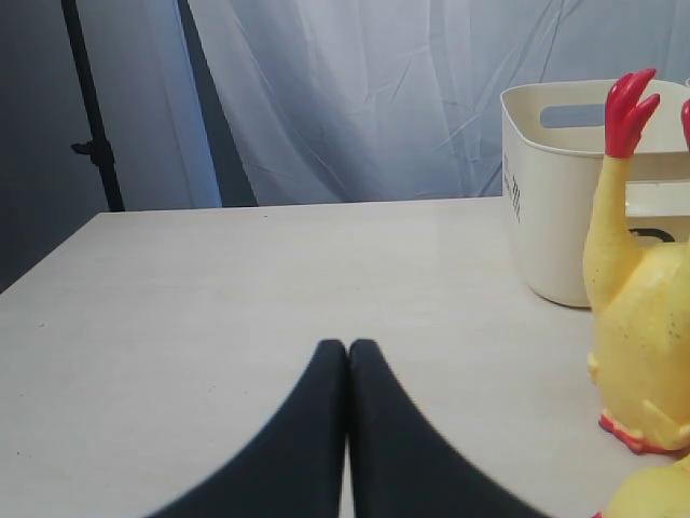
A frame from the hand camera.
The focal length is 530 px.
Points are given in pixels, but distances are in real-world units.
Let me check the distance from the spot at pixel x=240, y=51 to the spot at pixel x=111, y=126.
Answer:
about 30.0 cm
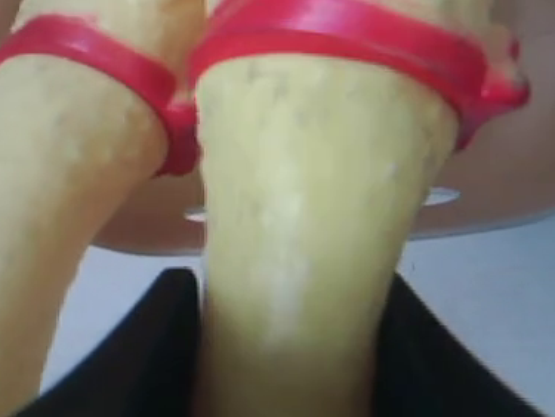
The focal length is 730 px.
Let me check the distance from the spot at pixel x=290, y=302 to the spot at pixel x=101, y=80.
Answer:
about 6.6 cm
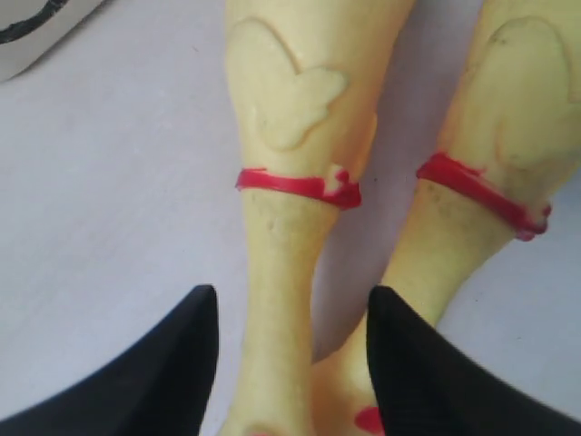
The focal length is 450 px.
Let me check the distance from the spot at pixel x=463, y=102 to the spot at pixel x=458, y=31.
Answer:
about 8.1 cm
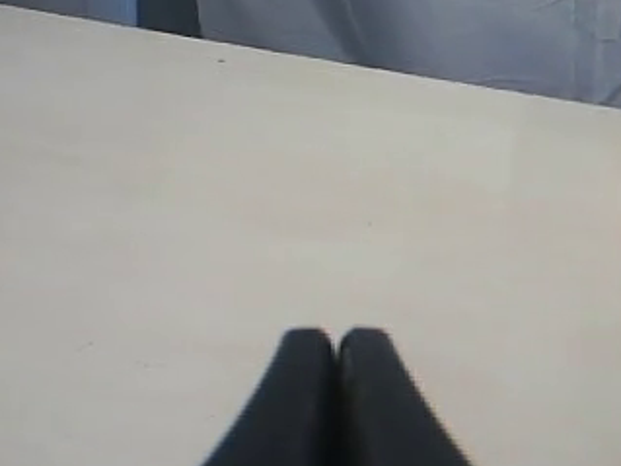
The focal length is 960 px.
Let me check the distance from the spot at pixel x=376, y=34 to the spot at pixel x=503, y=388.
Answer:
about 52.4 cm
